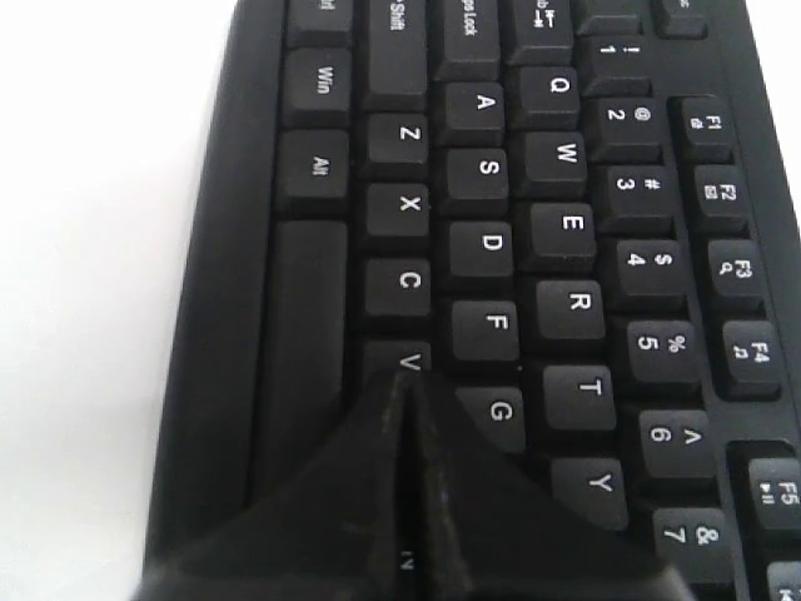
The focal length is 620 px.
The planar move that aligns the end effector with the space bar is 1 in left and 0 in up.
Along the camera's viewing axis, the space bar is 5 in out.
